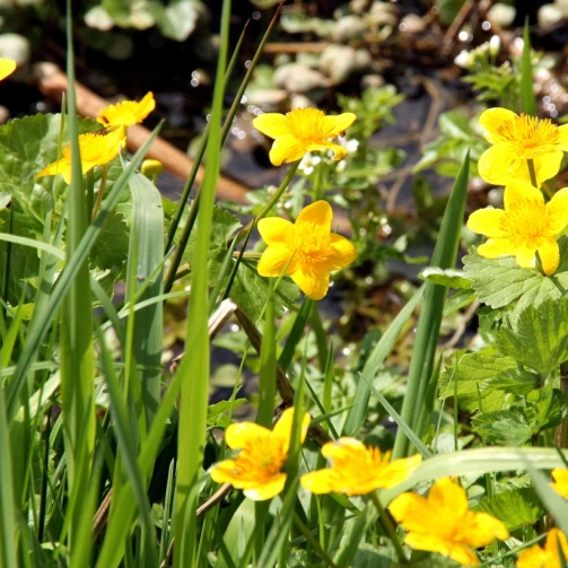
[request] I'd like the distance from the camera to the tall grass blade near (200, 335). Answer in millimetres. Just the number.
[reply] 420
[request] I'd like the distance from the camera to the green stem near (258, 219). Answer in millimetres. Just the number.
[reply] 499
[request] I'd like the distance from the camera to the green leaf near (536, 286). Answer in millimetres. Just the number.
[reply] 487
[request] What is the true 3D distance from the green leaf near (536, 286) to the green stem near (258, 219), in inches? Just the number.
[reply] 4
